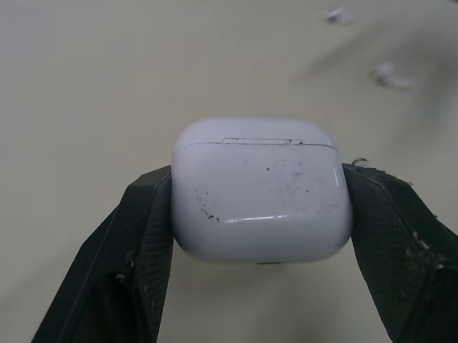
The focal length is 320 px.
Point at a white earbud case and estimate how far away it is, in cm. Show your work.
Location: (261, 192)
Opposite edges: (172, 190), (346, 190)
Apparent size = 346 − 172 = 174 px
True size ≈ 4.7 cm
Depth = focal length × true size ÷ apparent size = 320 × 4.7 ÷ 174 = 8.6 cm
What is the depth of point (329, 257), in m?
0.087
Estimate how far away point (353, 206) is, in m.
0.088
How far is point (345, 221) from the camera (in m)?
0.083
